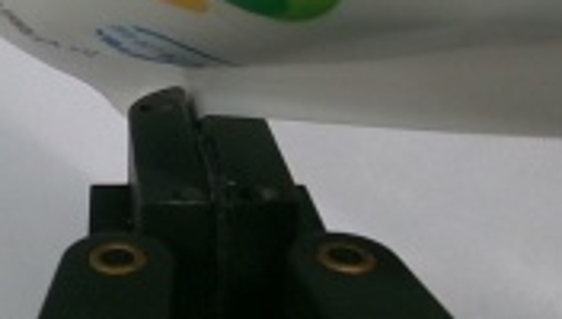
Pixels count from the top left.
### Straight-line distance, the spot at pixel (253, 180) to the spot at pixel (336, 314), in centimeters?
about 2.2 cm

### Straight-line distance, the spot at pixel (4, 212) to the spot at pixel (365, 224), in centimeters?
about 9.6 cm

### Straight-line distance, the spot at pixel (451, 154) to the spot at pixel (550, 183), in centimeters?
about 2.2 cm

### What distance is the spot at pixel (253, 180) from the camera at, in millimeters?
about 85 mm

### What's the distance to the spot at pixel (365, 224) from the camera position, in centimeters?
about 17.6 cm

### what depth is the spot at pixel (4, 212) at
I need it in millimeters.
about 184 mm

